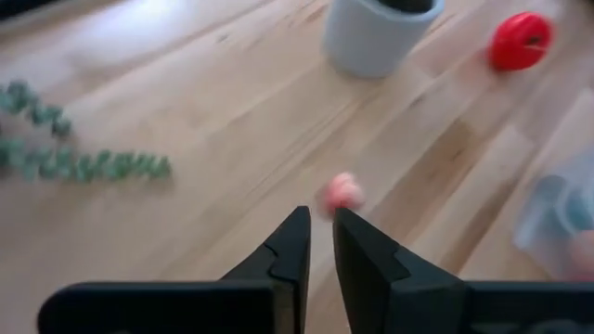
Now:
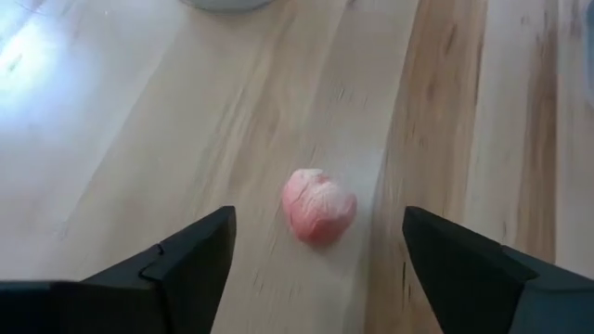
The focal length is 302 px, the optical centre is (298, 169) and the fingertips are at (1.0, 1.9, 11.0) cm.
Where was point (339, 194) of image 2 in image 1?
[359, 193]
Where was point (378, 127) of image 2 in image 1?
[392, 176]
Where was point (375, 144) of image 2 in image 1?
[387, 184]
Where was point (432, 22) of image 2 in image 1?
[453, 139]
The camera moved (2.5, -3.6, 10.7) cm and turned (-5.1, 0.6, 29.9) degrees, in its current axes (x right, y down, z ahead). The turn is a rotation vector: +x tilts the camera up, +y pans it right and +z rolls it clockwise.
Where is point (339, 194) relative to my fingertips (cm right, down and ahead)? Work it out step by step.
Same point in image 1: (359, 193)
Lens distortion: small
Corrected for the turn = (359, 193) rotated by (5.1, -0.6, -29.9) degrees = (353, 135)
Disparity in y = 135 - 194 = -59 px
Pixels from centre = 135 - 169 = -34 px
Depth = (focal length * move down - pixels from centre * move ahead) / disparity = (302 * (-3.6) - (-34) * 10.7) / (-59) = (-1087.2 - (-363.8)) / (-59) = -723.4 / (-59) = 12.3 cm
Right of the camera = (x - centre x) * depth / focal length = (339 - 298) * 12.3 / 302 = 1.7 cm
Down from the camera = (y - centre y) * depth / focal length = (194 - 169) * 12.3 / 302 = 1.0 cm
Offset = (right, down, depth) - fingertips = (1.7, 1.0, 12.3) - (1.0, 1.9, 11.0) = (0.7, -0.9, 1.3) cm
Between the fingers? no
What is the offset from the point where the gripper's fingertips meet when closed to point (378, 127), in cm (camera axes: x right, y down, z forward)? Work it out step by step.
Same point in image 1: (392, 176)
Lens distortion: small
Corrected for the turn = (392, 176) rotated by (5.1, -0.6, -29.9) degrees = (374, 103)
Disparity in y = 103 - 127 = -24 px
Pixels from centre = 103 - 169 = -66 px
Depth = (focal length * move down - pixels from centre * move ahead) / disparity = (302 * (-3.6) - (-66) * 10.7) / (-24) = (-1087.2 - (-706.2)) / (-24) = -381 / (-24) = 15.9 cm
Right of the camera = (x - centre x) * depth / focal length = (378 - 298) * 15.9 / 302 = 4.2 cm
Down from the camera = (y - centre y) * depth / focal length = (127 - 169) * 15.9 / 302 = -2.2 cm
Offset = (right, down, depth) - fingertips = (4.2, -2.2, 15.9) - (1.0, 1.9, 11.0) = (3.2, -4.1, 4.9) cm
Between the fingers? no
